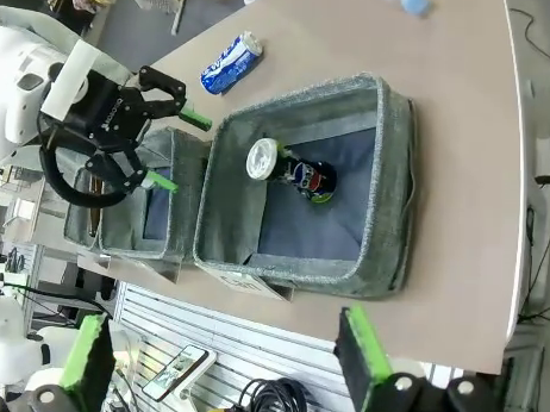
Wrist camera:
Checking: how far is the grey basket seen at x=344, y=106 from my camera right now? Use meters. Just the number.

0.504

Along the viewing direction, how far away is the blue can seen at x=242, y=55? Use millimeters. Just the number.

718

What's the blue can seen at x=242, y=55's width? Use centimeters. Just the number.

5.4

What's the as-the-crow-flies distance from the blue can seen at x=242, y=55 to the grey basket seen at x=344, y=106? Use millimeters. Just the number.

278

